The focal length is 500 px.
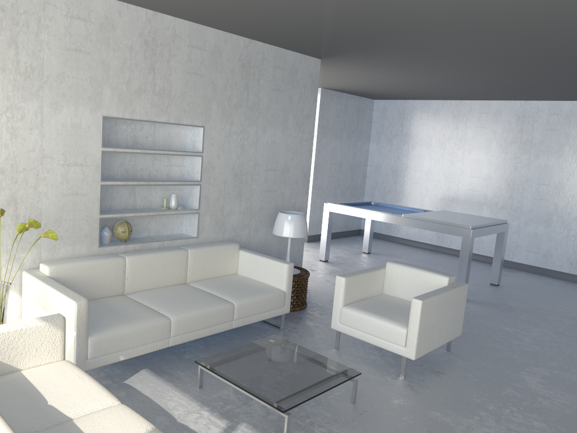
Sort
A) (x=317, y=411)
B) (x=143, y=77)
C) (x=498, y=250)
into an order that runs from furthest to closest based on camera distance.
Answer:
(x=498, y=250)
(x=143, y=77)
(x=317, y=411)

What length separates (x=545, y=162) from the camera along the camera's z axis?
23.6 feet

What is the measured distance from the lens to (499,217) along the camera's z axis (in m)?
7.66

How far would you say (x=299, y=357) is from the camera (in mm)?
3322

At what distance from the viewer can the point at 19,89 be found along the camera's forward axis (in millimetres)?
3218

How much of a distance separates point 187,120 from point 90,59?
3.03 feet

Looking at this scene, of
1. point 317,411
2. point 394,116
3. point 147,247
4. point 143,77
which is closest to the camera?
point 317,411

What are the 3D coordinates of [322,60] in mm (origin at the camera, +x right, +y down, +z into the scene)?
(365, -1674, 5349)

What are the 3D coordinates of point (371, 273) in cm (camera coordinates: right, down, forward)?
(69, 47, 416)

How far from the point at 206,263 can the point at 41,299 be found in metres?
1.41

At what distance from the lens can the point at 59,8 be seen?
332 cm

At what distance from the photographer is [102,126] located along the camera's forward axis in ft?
12.0

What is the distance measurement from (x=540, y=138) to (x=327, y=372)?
5.72 m

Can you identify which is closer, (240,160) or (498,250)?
(240,160)

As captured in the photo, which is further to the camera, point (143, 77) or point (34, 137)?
point (143, 77)

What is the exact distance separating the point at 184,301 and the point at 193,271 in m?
0.57

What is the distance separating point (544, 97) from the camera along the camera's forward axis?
6.84 meters

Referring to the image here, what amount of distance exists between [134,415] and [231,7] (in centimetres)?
272

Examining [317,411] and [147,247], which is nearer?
[317,411]

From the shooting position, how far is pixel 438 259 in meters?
7.83

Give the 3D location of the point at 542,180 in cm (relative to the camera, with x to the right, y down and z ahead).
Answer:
(368, -53, 723)

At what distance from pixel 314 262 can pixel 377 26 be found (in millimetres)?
3792

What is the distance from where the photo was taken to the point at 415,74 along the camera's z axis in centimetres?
576
